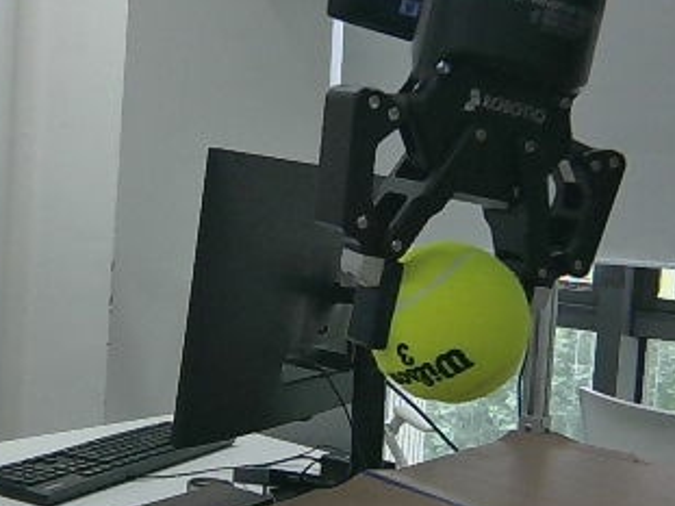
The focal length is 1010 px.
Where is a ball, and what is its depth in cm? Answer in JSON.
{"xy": [461, 324], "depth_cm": 39.9}
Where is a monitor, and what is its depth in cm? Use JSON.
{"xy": [268, 361], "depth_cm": 118.3}
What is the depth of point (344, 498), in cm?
101.6
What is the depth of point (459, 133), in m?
0.402
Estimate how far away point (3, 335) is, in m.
2.667
